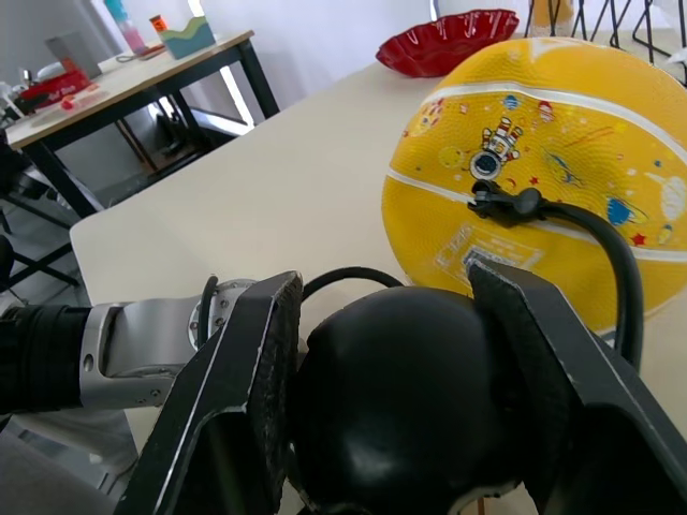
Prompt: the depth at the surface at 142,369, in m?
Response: Maybe 0.243 m.

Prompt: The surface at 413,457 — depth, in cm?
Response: It's roughly 6.5 cm from the lens.

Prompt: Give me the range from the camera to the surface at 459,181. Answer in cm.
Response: Approximately 24.0 cm.

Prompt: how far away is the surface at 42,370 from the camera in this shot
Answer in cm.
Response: About 23.0 cm.

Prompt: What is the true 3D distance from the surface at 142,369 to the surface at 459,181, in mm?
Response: I get 213 mm.

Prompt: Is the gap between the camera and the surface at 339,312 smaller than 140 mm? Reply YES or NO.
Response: YES

